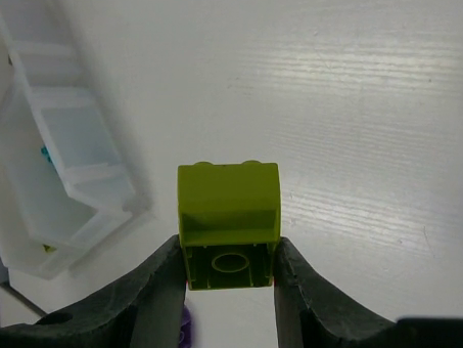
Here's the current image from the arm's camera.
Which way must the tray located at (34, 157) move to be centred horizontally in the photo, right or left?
right
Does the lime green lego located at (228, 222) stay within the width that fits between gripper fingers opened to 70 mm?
yes
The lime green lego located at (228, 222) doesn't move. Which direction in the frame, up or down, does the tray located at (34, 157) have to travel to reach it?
down
